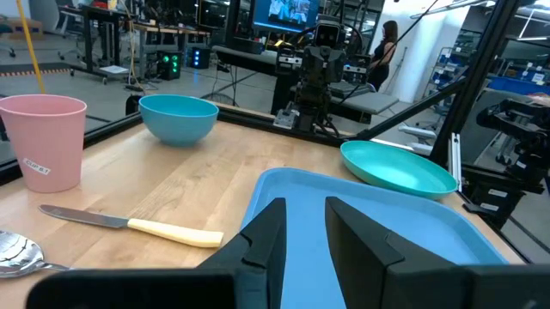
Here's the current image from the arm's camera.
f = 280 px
The cup @ [43, 117] and the bowl @ [180, 116] differ in distance from the gripper's fingertips, and the closer object is the cup.
The gripper lines up with the spoon @ [21, 256] by moving to the left.
toward the spoon @ [21, 256], the camera-relative depth direction for the bowl @ [180, 116]: closer
Sliding the bowl @ [180, 116] over to the spoon @ [21, 256] would move it in the image in this vertical direction: down.
